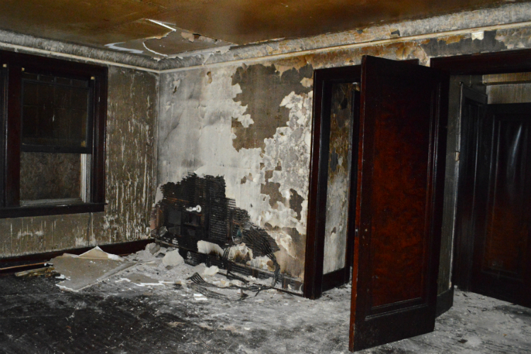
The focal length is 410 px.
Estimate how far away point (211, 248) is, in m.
4.87
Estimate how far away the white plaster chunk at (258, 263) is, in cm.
435.9
